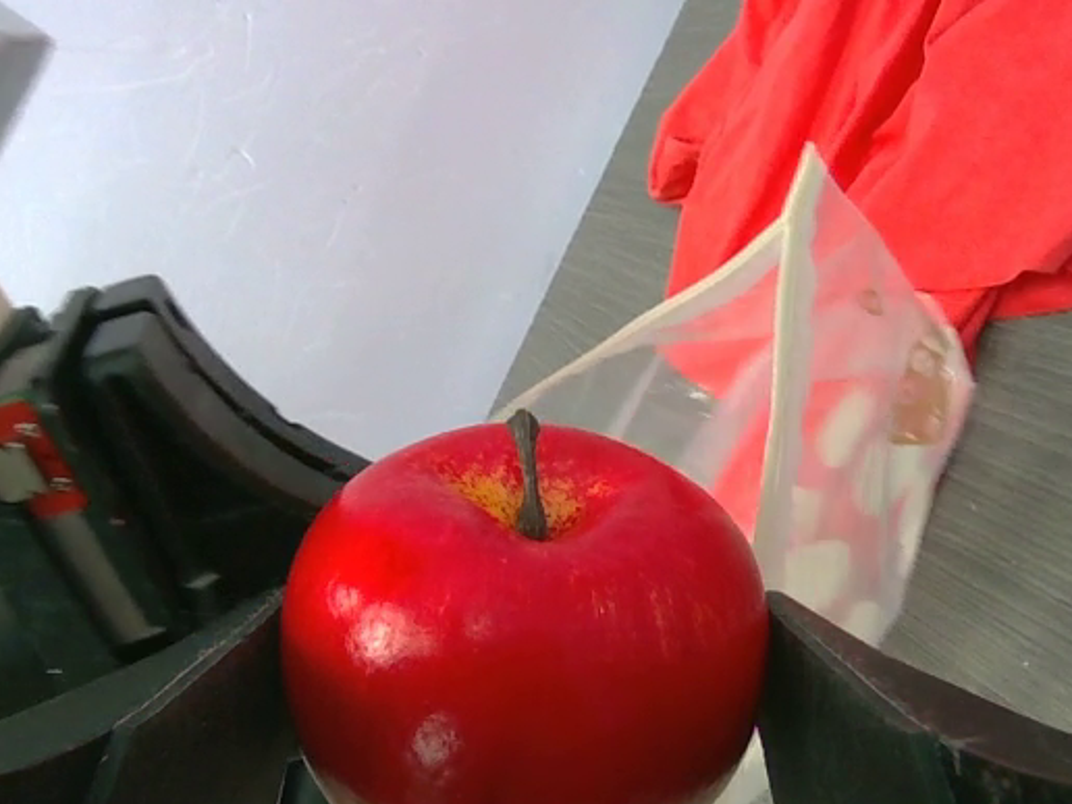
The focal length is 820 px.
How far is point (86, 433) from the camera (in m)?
0.13
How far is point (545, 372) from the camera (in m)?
0.67
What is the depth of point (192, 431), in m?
0.14
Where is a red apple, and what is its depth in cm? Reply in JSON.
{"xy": [522, 686], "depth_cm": 9.9}
